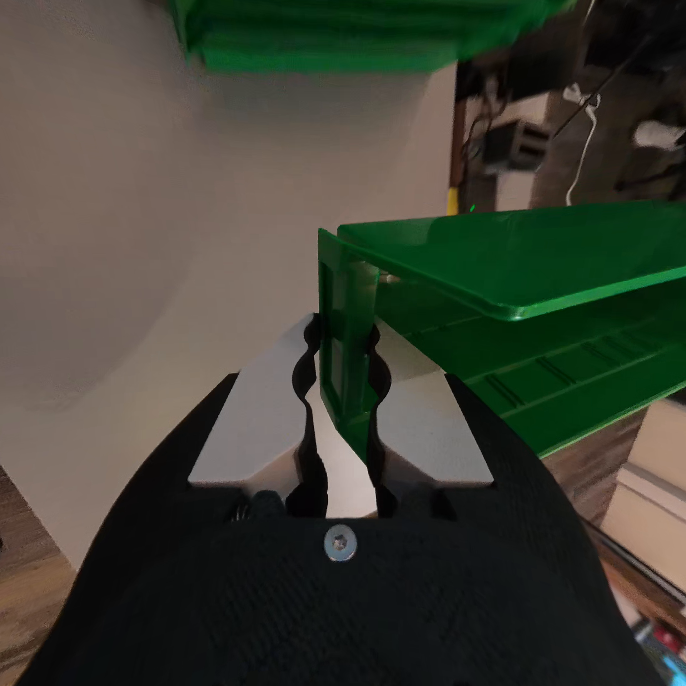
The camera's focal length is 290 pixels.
Q: Tell me the distance from the camera to the green bin at (x=520, y=297). [mm]
A: 80 millimetres
Q: How far apart, point to point, are the green bin at (x=520, y=297) and the spot at pixel (x=598, y=607) in mm?
A: 66 millimetres
Q: Depth to the spot at pixel (x=545, y=495), please. [mm]
A: 61 millimetres
Q: Looking at this photo, what's the depth of the spot at pixel (x=215, y=438) in mm?
A: 73 millimetres
Q: Of the white table at (x=148, y=222) and the spot at pixel (x=681, y=163), which sits deeper in the scene?
A: the spot at pixel (x=681, y=163)
Q: How far away from the viewer does the spot at pixel (x=14, y=94) sit in mm?
A: 226 millimetres
